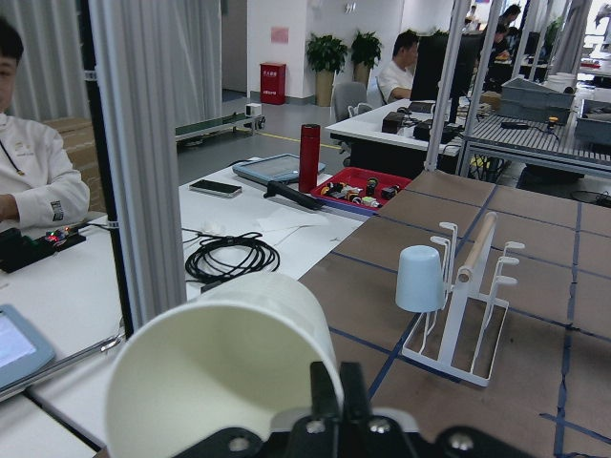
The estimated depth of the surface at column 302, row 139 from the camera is 1422 millimeters.
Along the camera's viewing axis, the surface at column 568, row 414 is 608 millimeters out.
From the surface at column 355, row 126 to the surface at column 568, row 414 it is 1913 millimeters.
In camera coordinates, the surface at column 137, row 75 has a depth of 403 millimeters.
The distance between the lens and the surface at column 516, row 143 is 1900 millimeters.
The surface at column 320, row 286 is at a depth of 860 millimeters.
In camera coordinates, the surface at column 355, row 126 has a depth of 2340 millimeters.
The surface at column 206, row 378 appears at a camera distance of 196 millimeters.
